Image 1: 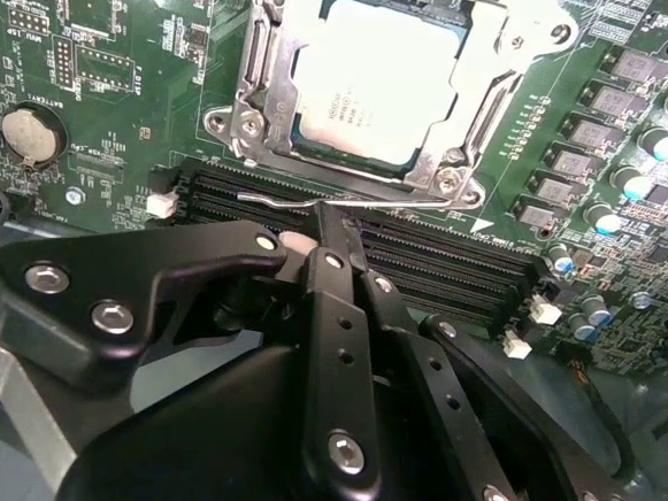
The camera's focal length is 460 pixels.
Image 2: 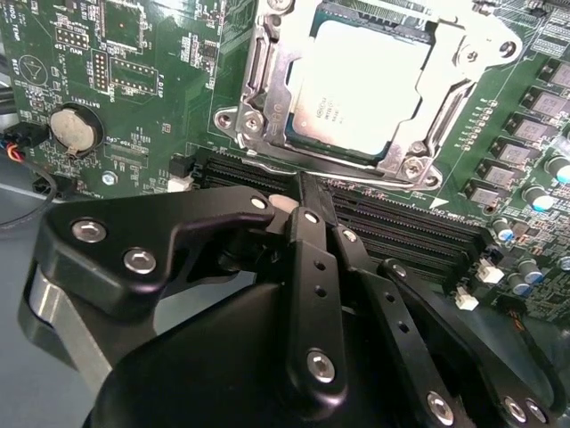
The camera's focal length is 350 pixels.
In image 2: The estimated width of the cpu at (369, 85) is 4.5 cm.
